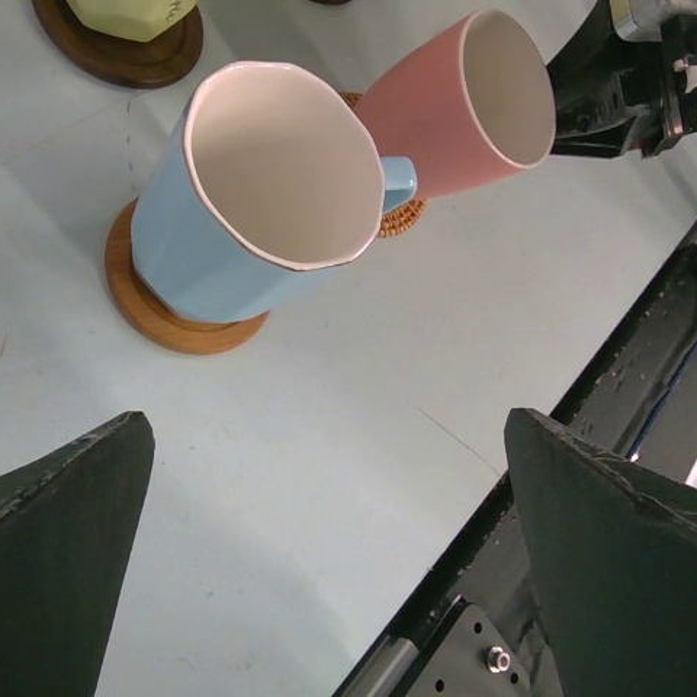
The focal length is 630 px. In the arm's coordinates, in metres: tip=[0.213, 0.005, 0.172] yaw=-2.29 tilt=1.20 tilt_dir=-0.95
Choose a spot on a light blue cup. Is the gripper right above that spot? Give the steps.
Light blue cup: at (266, 199)
Spot straight below the gripper: (150, 474)
Gap right in the image ≈ 0.024 m
Gap up in the image ≈ 0.113 m
Image right, in the arm's axes = (cos(yaw), sin(yaw)) = (cos(-2.29), sin(-2.29)) = (-0.659, -0.752)
Image up, in the arm's axes = (-sin(yaw), cos(yaw)) = (0.752, -0.659)
Move = gap right * image right + gap up * image up = 0.024 * (-0.659, -0.752) + 0.113 * (0.752, -0.659) = (0.069, -0.093) m
Goal = tip + move = (0.213, 0.005) + (0.069, -0.093) = (0.282, -0.088) m
Length of the move = sqrt(0.069^2 + (-0.093)^2) = 0.116 m
Lined up (within 0.02 m)? 0.116 >= 0.02, so no
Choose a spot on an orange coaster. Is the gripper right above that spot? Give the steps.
Orange coaster: at (180, 334)
Spot straight below the gripper: (150, 474)
Gap right in the image ≈ 0.008 m
Gap up in the image ≈ 0.067 m
Image right, in the arm's axes = (cos(yaw), sin(yaw)) = (cos(-2.29), sin(-2.29)) = (-0.659, -0.752)
Image up, in the arm's axes = (-sin(yaw), cos(yaw)) = (0.752, -0.659)
Move = gap right * image right + gap up * image up = 0.008 * (-0.659, -0.752) + 0.067 * (0.752, -0.659) = (0.045, -0.050) m
Goal = tip + move = (0.213, 0.005) + (0.045, -0.050) = (0.258, -0.045) m
Length of the move = sqrt(0.045^2 + (-0.050)^2) = 0.067 m
Lined up (within 0.02 m)? 0.067 >= 0.02, so no
